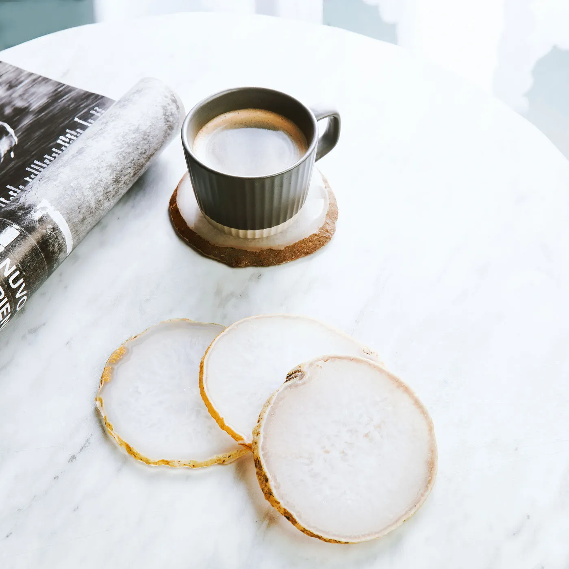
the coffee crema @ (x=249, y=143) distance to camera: 49.8 cm
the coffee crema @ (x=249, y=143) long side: 6.9 cm
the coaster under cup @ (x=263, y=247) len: 10.2 cm
